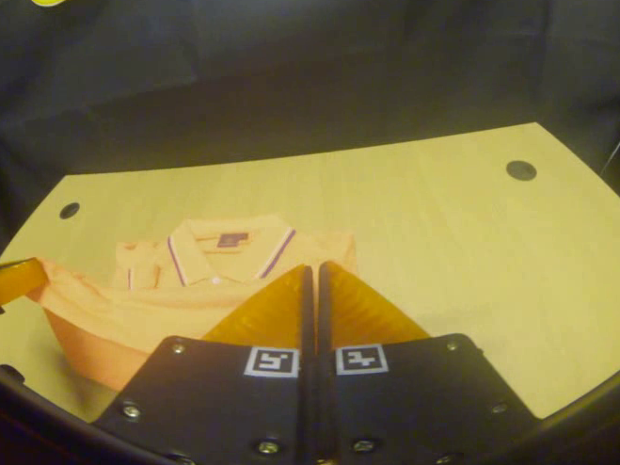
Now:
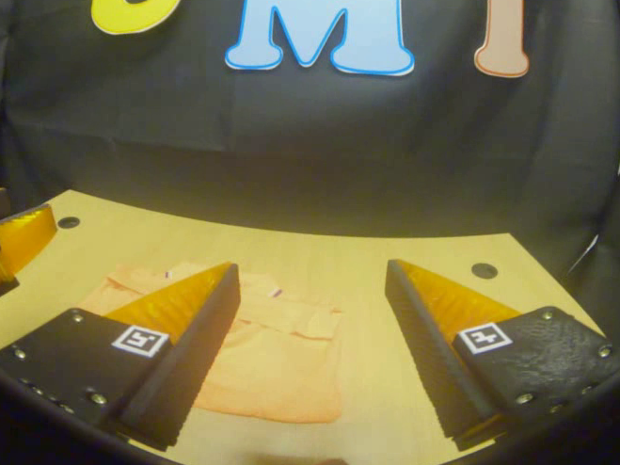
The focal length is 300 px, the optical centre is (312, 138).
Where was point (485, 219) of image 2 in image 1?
[507, 106]
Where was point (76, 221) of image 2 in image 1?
[76, 207]
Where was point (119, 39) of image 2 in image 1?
[63, 7]
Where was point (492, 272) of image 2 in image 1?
[530, 171]
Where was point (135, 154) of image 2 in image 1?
[112, 116]
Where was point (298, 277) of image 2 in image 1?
[314, 205]
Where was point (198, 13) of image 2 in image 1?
out of view
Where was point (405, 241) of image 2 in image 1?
[423, 143]
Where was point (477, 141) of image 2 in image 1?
[480, 23]
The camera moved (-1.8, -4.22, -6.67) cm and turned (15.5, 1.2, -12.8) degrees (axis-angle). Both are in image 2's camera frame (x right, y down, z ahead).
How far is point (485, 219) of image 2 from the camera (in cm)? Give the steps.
Match in image 1: (507, 106)
Lens distortion: too large to triangulate
Estimated depth ≈ 54.8 cm
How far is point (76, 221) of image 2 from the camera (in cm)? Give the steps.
Match in image 1: (76, 207)
Lens distortion: too large to triangulate
Estimated depth ≈ 45.6 cm
